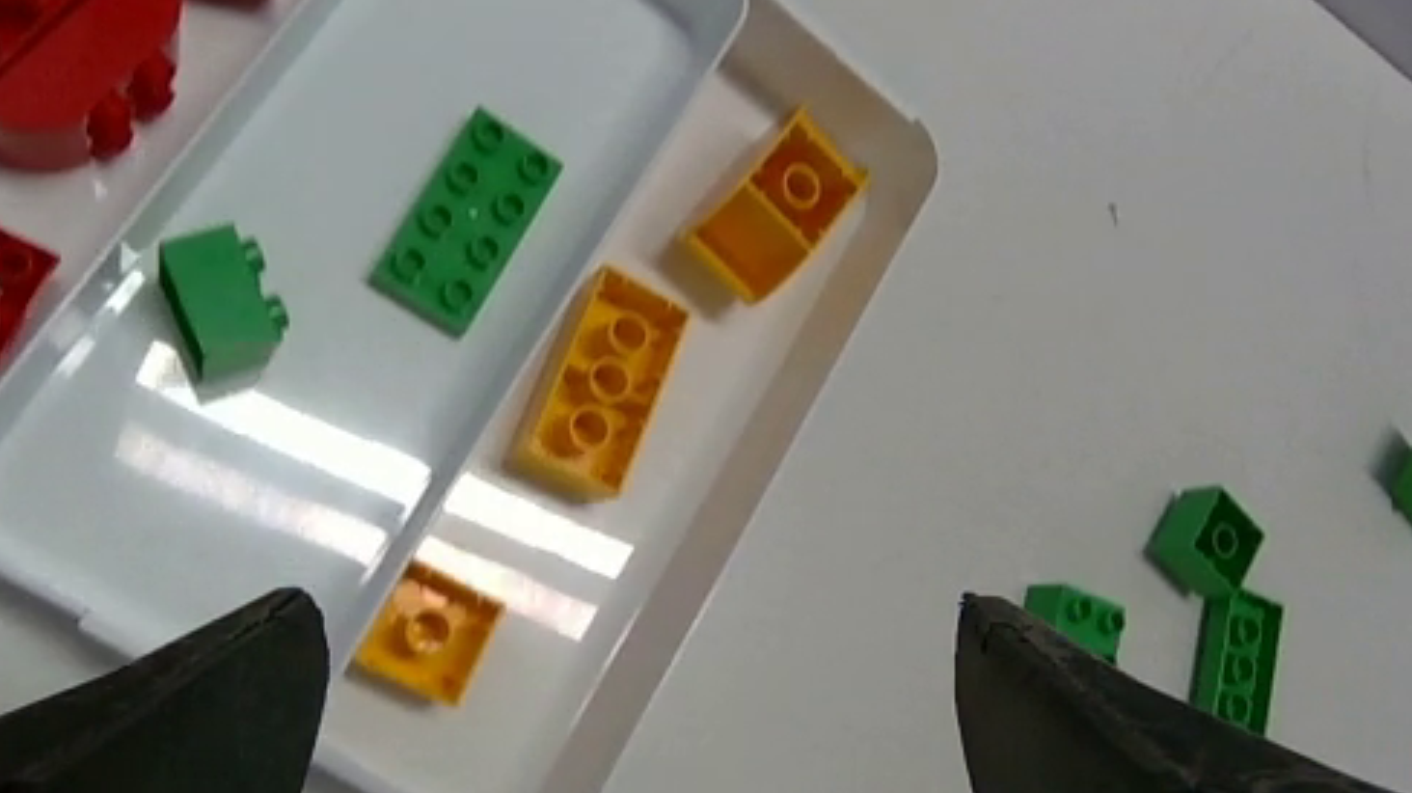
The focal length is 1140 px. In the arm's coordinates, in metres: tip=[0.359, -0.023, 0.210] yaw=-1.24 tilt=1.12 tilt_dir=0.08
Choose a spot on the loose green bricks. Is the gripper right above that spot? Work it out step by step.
Loose green bricks: at (1210, 539)
Going straight down, the gripper lands at: (361, 653)
Offset right in the image ≈ 0.323 m
Offset up in the image ≈ 0.050 m
Image right, in the arm's axes = (cos(yaw), sin(yaw)) = (cos(-1.24), sin(-1.24)) = (0.325, -0.946)
Image up, in the arm's axes = (-sin(yaw), cos(yaw)) = (0.946, 0.325)
Move = offset right × image right + offset up × image up = 0.323 × (0.325, -0.946) + 0.050 × (0.946, 0.325) = (0.152, -0.289) m
New position = tip + move = (0.359, -0.023) + (0.152, -0.289) = (0.511, -0.312) m
Distance to move = √(0.152² + (-0.289)²) = 0.327 m
Lined up (within 0.02 m)? 0.327 ≥ 0.02, so no
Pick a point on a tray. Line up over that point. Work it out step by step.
Tray: at (556, 21)
Going straight down, the gripper lands at: (361, 653)
Offset right in the image ≈ 0.052 m
Offset up in the image ≈ 0.205 m
Image right, in the arm's axes = (cos(yaw), sin(yaw)) = (cos(-1.24), sin(-1.24)) = (0.325, -0.946)
Image up, in the arm's axes = (-sin(yaw), cos(yaw)) = (0.946, 0.325)
Move = offset right × image right + offset up × image up = 0.052 × (0.325, -0.946) + 0.205 × (0.946, 0.325) = (0.211, 0.017) m
New position = tip + move = (0.359, -0.023) + (0.211, 0.017) = (0.570, -0.006) m
Distance to move = √(0.211² + 0.017²) = 0.212 m
Lined up before the move (within 0.02 m)? 0.212 ≥ 0.02, so no
